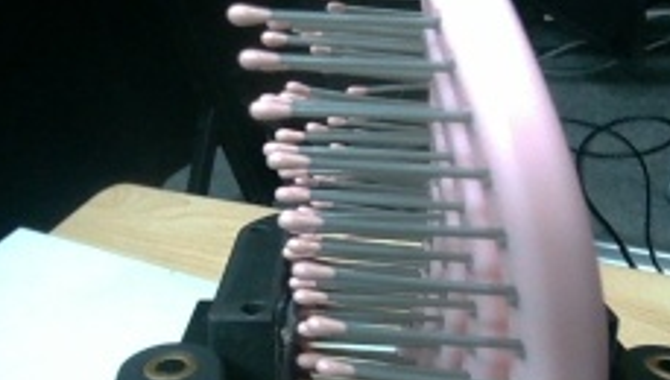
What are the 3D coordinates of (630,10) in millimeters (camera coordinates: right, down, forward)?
(701, -426, 1554)

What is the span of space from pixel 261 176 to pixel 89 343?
3.952ft

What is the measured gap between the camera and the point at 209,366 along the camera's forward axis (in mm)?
74

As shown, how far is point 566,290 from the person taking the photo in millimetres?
63

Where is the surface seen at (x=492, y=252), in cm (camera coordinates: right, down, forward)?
(1.7, 0.7, 6.8)

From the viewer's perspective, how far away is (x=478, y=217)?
69 mm

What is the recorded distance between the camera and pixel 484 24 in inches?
2.79

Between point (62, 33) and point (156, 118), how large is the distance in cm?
28.3

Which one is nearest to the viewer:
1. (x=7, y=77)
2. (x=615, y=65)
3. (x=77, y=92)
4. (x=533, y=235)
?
(x=533, y=235)

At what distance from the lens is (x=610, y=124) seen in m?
1.512

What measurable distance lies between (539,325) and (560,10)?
1.925m

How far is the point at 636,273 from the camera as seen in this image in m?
0.336

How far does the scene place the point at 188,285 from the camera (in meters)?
0.402

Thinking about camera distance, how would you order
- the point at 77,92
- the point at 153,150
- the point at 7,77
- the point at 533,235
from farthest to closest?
the point at 153,150 → the point at 77,92 → the point at 7,77 → the point at 533,235

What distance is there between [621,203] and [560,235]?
134.1 cm

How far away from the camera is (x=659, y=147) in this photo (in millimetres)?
1396

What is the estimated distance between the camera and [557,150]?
0.065 metres

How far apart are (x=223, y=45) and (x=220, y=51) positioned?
0.014m

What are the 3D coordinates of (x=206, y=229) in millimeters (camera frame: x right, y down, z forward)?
(-100, 31, 489)

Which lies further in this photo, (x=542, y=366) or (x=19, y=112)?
(x=19, y=112)

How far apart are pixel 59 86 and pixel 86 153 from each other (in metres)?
0.147

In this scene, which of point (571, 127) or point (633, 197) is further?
point (571, 127)

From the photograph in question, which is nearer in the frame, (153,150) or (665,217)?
(665,217)
